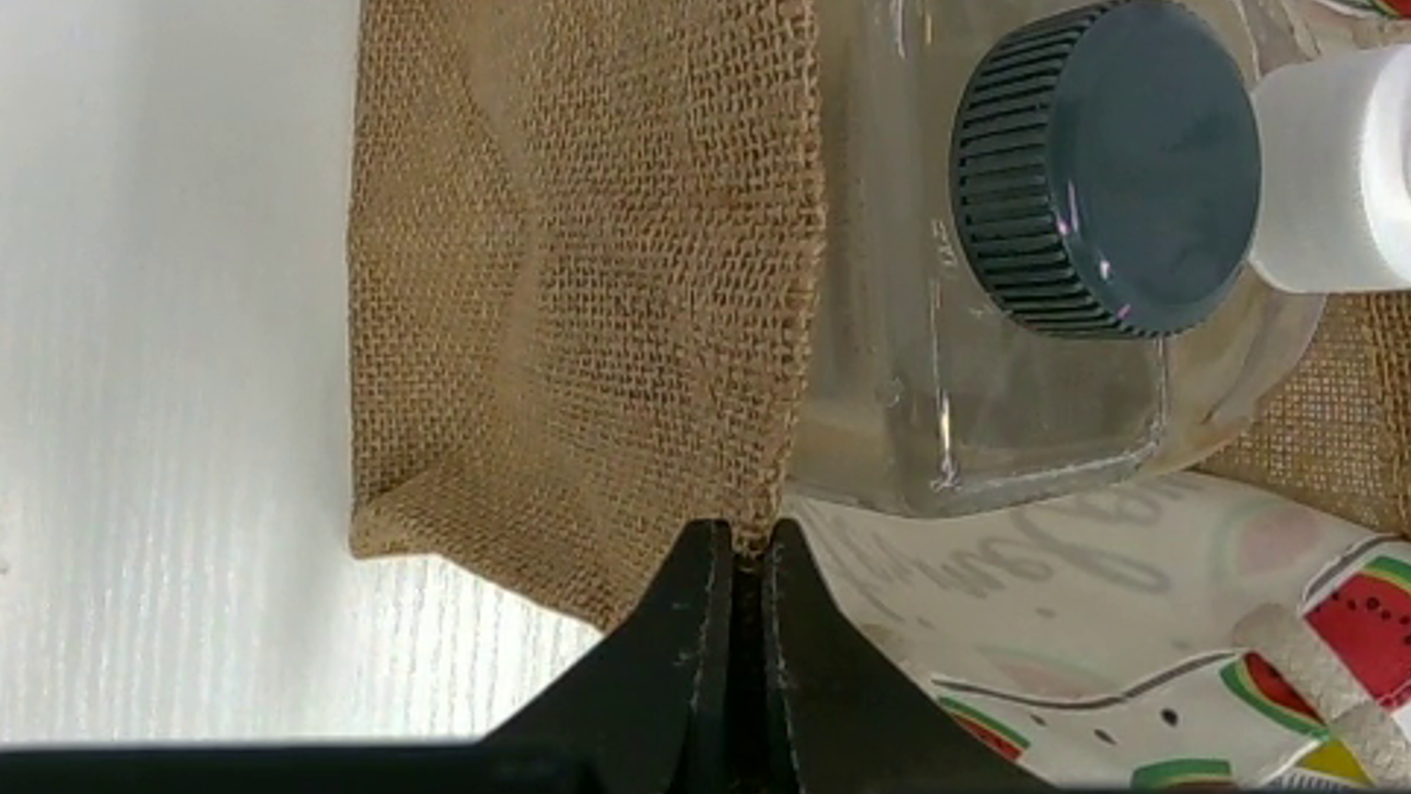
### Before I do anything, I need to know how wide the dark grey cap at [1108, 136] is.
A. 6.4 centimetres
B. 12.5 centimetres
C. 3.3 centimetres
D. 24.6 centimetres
C.

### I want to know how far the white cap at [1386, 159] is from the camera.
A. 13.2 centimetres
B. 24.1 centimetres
A.

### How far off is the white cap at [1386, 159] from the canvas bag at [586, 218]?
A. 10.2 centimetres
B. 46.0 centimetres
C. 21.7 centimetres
A.

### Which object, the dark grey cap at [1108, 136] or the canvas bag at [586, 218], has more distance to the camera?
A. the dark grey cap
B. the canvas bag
B.

